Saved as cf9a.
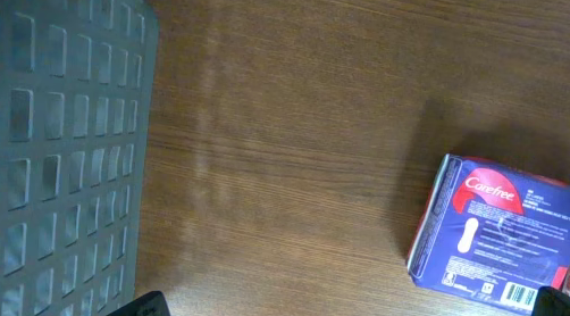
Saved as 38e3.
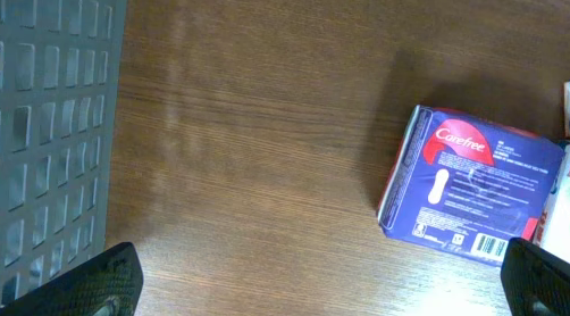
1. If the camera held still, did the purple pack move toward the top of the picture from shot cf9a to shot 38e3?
yes
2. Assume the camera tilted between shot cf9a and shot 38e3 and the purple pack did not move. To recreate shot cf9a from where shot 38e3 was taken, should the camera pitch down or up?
up
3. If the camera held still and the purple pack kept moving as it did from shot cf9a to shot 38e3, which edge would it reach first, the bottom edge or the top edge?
the top edge
